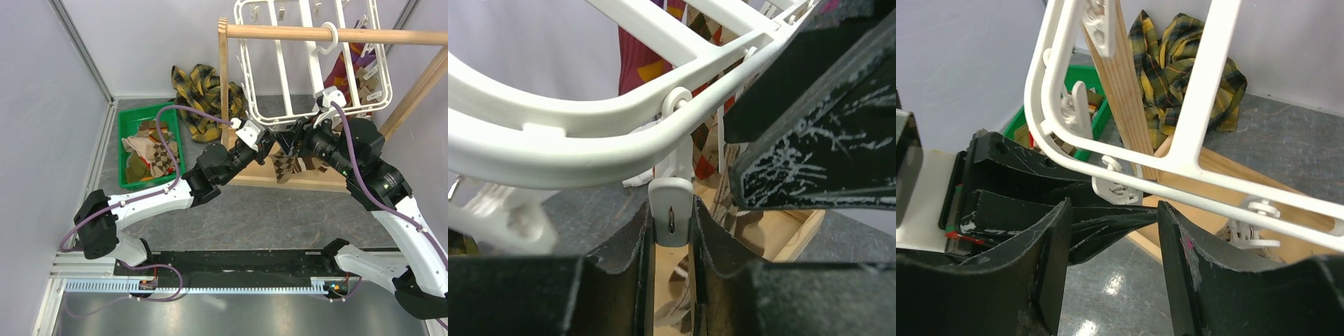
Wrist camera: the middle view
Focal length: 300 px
Is pixel [884, 283] set back farther from the camera than the small white clip at [672, 211]? Reply YES or NO.
Answer: NO
Checking: how far is pixel [770, 198] from my camera right now?
Answer: 7.2 cm
delta depth pixel [652, 98] vs pixel [550, 310]?
Answer: 5.6 cm
I'd like to know the distance between pixel [671, 180] and the small white clip at [672, 211].
Answer: 1.3 cm
How far back from the lens is pixel [671, 180]?
Answer: 10.5 cm
